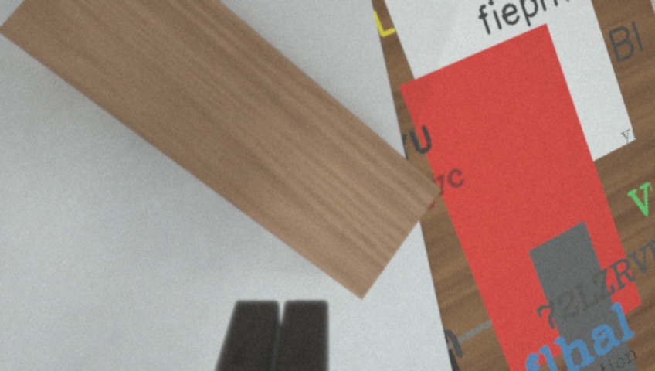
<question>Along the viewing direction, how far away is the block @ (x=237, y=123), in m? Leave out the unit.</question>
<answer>0.134</answer>
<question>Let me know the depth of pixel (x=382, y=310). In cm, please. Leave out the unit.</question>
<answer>18.7</answer>
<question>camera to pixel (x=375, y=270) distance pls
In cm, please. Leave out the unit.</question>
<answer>14.6</answer>
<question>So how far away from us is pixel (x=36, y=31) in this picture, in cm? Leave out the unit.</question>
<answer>12.0</answer>
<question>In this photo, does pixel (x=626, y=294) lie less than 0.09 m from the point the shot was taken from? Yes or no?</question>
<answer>No.</answer>
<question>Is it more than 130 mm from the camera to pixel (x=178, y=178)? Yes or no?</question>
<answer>Yes.</answer>
